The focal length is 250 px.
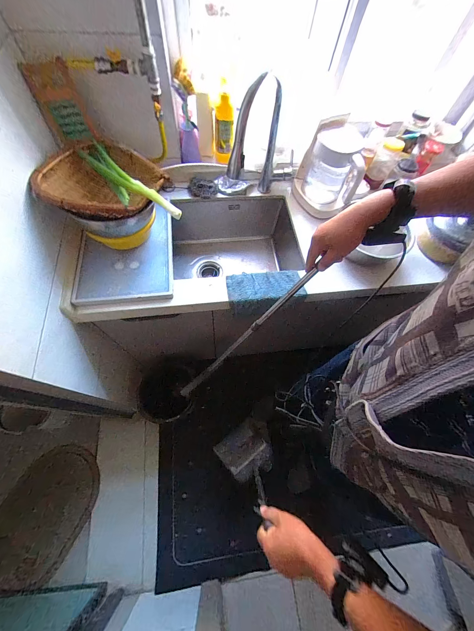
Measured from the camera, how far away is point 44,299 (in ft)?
1.940

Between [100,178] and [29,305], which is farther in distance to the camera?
[100,178]

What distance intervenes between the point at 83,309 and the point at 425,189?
0.784m

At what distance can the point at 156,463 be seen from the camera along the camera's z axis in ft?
3.959

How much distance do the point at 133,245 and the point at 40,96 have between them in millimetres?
413

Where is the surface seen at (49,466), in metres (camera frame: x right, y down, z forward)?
(-0.853, 0.692, 1.126)

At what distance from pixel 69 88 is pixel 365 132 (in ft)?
3.352

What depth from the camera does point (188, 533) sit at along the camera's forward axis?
1.082 m

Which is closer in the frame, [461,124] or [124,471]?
[461,124]

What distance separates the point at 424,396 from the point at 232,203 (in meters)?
0.863

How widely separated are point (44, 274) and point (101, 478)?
1.068 metres

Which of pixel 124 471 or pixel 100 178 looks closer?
pixel 100 178

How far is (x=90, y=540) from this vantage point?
1060 millimetres

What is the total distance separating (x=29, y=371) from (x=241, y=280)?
0.559 meters

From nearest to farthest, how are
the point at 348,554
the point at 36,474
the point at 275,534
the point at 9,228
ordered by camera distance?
1. the point at 348,554
2. the point at 275,534
3. the point at 9,228
4. the point at 36,474

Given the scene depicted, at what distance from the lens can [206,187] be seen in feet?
2.897

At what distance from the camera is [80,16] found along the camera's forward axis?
550 millimetres

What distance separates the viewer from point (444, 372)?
24.6 cm

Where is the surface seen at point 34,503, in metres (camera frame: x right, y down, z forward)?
(-0.874, 0.814, 1.066)

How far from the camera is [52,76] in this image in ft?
2.012

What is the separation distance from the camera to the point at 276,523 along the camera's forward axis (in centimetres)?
46.1

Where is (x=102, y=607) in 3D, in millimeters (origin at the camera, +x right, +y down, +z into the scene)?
(-487, 1060, 895)

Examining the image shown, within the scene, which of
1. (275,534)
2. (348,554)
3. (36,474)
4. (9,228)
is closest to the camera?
(348,554)
